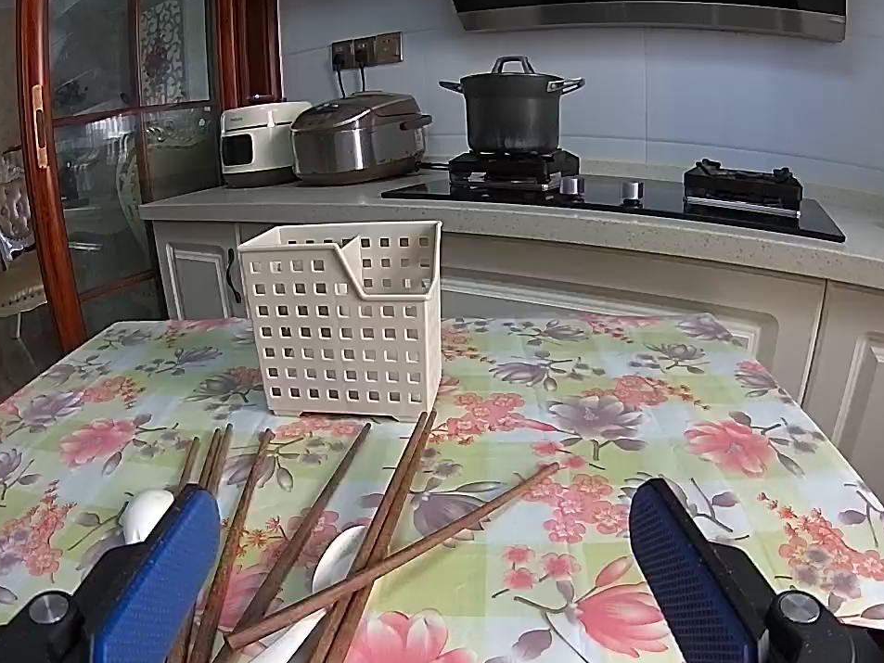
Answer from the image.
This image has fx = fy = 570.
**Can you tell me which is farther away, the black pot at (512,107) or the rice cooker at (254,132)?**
rice cooker

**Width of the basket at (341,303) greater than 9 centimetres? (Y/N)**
Y

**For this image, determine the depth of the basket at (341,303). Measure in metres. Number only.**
0.427

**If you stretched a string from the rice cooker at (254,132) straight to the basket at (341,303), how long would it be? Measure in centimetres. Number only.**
114.6

